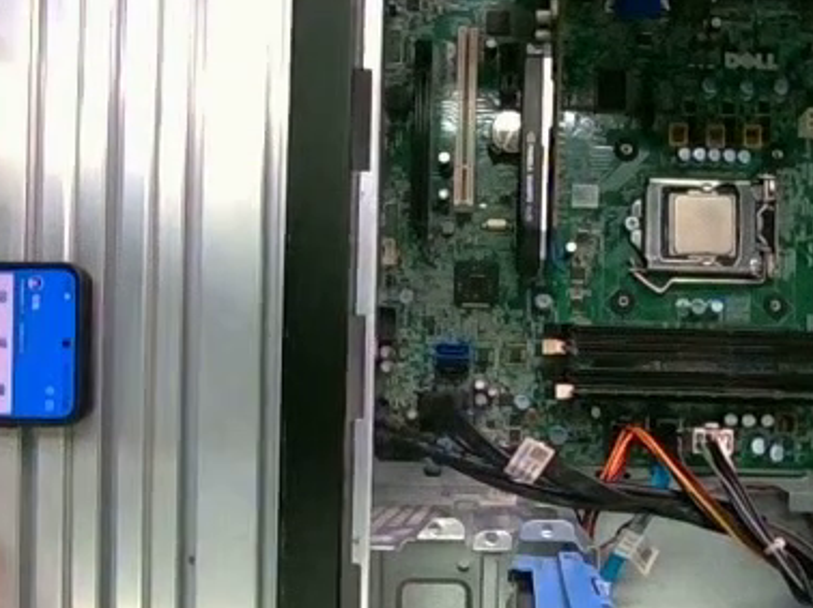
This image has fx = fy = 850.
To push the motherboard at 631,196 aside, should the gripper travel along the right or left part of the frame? Right.
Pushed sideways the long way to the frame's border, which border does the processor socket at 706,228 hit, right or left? Left.
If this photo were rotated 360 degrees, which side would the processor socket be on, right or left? Right.
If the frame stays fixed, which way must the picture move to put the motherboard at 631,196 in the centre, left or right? Left.
